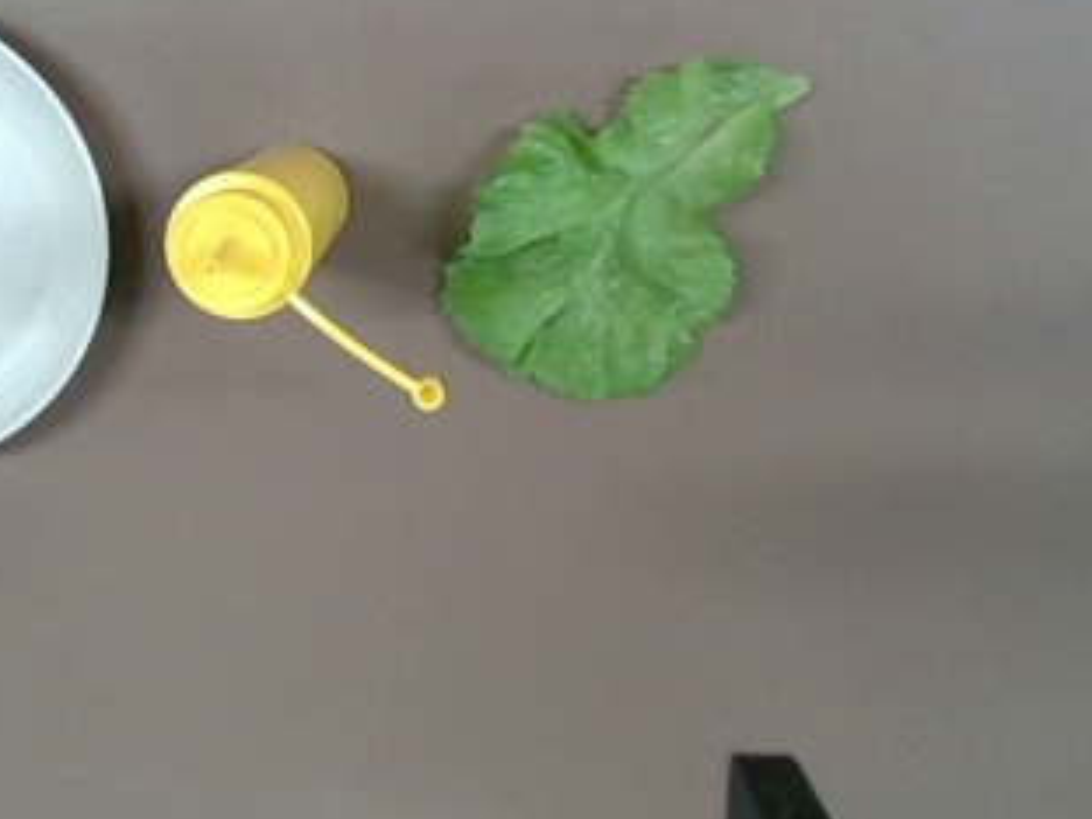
**Question:** Planning a pinch grasp on the lettuce at (617, 236): how wide is it in m?
**Answer:** 0.105 metres

**Question:** Let me know the depth of the lettuce at (617, 236). Report lengths in m.
**Answer:** 0.565 metres

